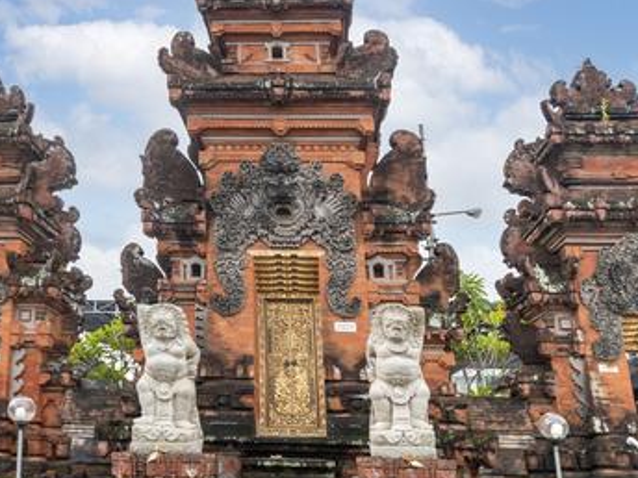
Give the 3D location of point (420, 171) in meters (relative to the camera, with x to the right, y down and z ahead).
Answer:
(1.63, -1.12, 12.00)

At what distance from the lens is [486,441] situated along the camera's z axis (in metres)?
10.3

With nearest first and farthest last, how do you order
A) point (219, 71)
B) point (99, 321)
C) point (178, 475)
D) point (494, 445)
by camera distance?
point (178, 475) < point (494, 445) < point (219, 71) < point (99, 321)

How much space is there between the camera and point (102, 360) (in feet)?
65.7

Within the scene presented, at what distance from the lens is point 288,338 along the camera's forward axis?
36.5ft

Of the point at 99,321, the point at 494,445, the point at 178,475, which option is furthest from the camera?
the point at 99,321

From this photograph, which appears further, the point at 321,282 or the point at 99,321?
the point at 99,321

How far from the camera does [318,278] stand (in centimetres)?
1126

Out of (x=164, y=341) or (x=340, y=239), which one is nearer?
(x=164, y=341)

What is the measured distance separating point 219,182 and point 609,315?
6.36 m

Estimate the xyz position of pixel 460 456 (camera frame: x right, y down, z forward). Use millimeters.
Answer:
(1926, 3008, 10098)

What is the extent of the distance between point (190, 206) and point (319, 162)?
7.34 ft

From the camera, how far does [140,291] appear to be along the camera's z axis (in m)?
11.0

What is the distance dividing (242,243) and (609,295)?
5709 millimetres

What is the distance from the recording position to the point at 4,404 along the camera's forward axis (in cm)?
1020

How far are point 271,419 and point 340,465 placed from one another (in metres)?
1.71

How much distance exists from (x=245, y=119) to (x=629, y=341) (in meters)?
7.02

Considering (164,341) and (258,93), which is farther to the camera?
(258,93)

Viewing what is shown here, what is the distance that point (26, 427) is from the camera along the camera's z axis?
10.4 metres

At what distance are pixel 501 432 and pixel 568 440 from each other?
0.92 metres

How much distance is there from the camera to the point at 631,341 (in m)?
11.8

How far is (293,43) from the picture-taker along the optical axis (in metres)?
12.8

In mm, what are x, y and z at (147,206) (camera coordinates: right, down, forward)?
(-2756, -524, 11159)
